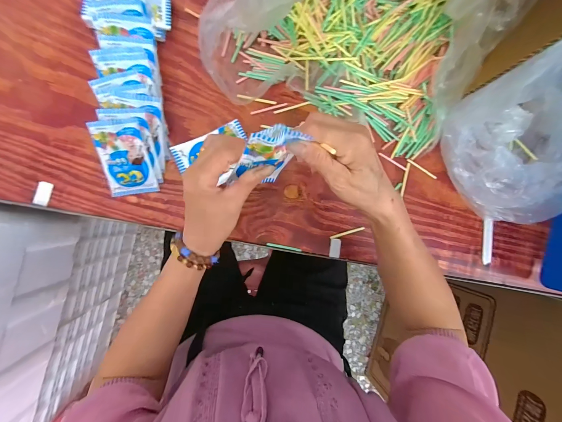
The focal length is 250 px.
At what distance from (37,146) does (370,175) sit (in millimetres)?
442

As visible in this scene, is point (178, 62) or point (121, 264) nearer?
point (178, 62)

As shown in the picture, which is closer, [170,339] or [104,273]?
[170,339]

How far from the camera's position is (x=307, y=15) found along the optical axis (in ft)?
1.292

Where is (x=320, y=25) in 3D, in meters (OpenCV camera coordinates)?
(0.063, -0.294, 0.402)

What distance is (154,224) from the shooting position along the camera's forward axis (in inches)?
14.90

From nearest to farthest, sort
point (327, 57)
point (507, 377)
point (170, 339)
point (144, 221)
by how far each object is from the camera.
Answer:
point (170, 339) → point (144, 221) → point (327, 57) → point (507, 377)

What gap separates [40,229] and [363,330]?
110.2 cm

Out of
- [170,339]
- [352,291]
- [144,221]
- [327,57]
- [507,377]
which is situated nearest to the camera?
[170,339]

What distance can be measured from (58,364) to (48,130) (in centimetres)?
64.2

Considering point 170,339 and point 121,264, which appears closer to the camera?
point 170,339

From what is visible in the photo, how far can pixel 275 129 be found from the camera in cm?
21.9

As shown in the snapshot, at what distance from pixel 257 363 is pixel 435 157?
0.426 m

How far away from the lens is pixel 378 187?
25.4 cm

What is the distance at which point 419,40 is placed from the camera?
1.348ft

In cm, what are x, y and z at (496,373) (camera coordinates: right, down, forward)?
(62.7, 47.3, 73.7)

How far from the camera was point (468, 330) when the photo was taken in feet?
2.311

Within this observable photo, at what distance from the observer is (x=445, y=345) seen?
0.287m

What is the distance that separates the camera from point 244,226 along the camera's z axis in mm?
398

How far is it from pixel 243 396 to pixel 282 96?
0.398 metres

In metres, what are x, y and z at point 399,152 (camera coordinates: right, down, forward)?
(0.205, -0.101, 0.439)

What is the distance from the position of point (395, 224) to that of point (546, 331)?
2.114 feet

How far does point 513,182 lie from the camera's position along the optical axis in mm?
384
